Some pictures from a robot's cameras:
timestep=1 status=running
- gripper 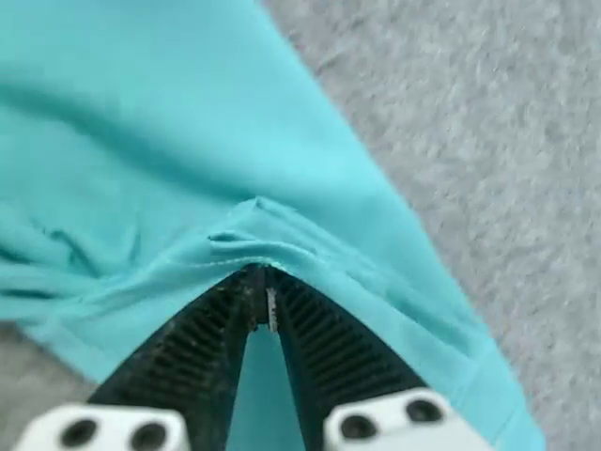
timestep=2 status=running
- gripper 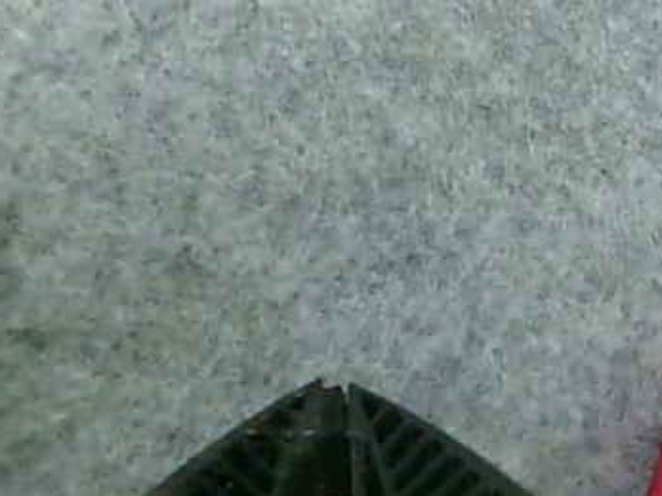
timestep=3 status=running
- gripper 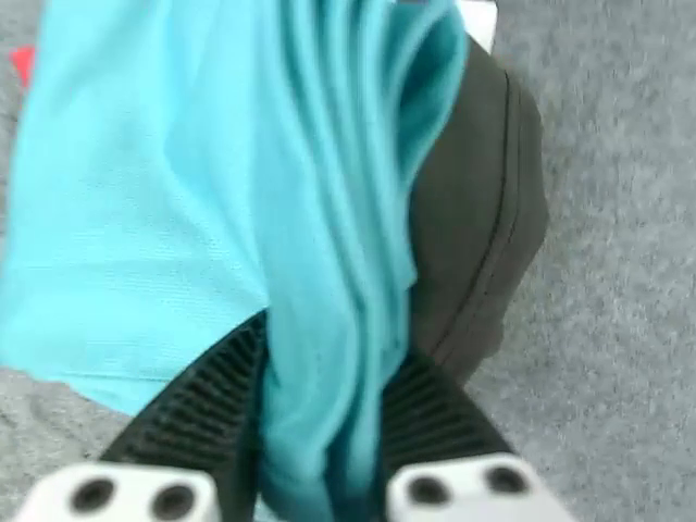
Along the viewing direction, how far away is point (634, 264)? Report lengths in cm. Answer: 25.9
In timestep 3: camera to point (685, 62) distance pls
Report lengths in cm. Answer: 24.3
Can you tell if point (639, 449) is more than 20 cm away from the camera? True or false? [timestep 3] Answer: true
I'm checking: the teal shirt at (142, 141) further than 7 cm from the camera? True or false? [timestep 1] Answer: true
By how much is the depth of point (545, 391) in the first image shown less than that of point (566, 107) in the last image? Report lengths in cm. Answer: 4.8
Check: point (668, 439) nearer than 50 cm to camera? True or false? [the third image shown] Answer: true
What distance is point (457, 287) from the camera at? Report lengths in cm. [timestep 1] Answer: 16.4
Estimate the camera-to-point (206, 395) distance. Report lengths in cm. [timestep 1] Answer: 8.4
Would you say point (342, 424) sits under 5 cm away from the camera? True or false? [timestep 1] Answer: false
